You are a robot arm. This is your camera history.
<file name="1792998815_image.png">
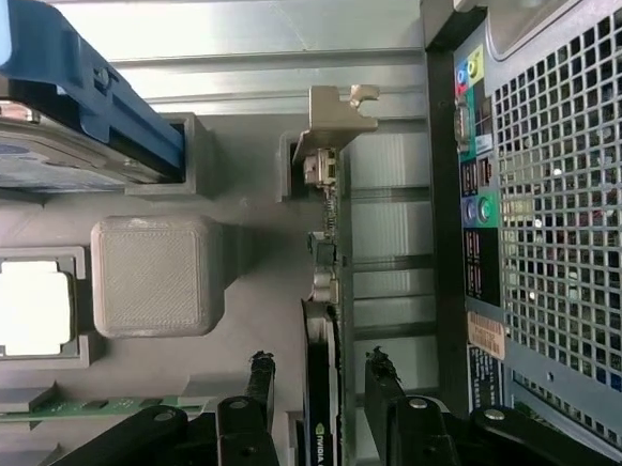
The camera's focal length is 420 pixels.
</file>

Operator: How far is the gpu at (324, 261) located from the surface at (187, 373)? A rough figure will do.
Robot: About 122 mm.
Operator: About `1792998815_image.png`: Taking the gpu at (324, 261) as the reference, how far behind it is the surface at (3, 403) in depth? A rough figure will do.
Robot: About 39 mm.
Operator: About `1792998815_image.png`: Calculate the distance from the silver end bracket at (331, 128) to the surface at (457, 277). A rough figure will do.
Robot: About 143 mm.
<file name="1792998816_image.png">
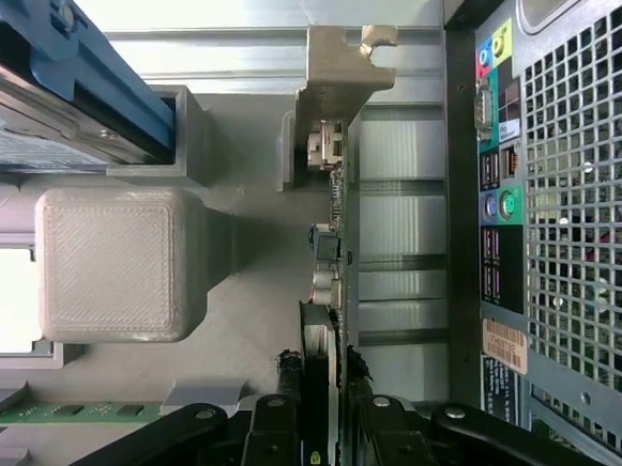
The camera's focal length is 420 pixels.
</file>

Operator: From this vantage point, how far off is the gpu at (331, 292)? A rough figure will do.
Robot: About 153 mm.
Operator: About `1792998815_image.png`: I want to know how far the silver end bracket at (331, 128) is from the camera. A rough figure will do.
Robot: About 118 mm.
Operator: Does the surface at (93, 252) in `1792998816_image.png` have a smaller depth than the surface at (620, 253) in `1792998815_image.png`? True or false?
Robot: True.
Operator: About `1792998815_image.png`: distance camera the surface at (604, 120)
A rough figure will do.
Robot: About 126 mm.
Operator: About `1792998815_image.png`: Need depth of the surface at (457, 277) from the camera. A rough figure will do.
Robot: About 229 mm.
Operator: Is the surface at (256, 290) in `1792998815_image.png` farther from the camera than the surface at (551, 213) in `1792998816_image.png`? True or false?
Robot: True.
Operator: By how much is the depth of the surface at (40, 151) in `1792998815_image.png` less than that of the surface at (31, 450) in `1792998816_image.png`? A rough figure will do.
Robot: 84 mm.
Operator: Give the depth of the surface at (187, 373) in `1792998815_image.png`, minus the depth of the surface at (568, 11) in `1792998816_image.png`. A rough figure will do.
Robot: 92 mm.
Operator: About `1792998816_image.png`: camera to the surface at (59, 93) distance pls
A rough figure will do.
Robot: About 92 mm.
